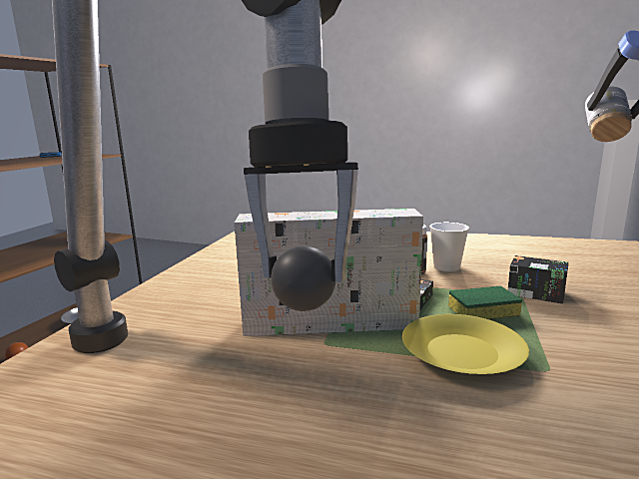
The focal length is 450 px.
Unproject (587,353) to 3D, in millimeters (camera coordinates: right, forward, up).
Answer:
(369, 617, -157)

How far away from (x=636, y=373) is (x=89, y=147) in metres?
0.748

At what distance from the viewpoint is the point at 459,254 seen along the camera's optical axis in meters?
0.929

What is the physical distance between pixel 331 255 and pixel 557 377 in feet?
1.090

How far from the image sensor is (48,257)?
1297 millimetres

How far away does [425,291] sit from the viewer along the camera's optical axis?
77.7cm

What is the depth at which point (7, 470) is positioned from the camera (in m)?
0.438

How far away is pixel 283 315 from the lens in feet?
2.233

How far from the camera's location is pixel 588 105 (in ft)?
3.000

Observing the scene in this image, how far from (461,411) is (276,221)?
34.1 centimetres

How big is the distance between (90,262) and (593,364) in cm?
69.5

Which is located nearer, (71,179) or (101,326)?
(71,179)

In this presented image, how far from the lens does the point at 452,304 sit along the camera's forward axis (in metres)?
0.755

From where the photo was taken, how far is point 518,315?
28.82 inches

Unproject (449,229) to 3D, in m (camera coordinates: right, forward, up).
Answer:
(0.284, 0.975, 0.023)

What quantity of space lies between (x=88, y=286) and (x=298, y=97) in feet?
1.519

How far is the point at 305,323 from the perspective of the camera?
68.6 cm

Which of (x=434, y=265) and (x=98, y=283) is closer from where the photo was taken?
(x=98, y=283)

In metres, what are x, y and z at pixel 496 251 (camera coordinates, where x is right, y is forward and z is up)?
(0.418, 1.057, -0.029)

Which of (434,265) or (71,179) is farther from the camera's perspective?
(434,265)

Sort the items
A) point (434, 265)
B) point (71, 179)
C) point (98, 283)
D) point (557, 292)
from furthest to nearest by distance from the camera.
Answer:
point (434, 265) → point (557, 292) → point (98, 283) → point (71, 179)

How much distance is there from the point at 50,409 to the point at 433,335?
0.508 m

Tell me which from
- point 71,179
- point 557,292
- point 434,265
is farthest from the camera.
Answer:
point 434,265
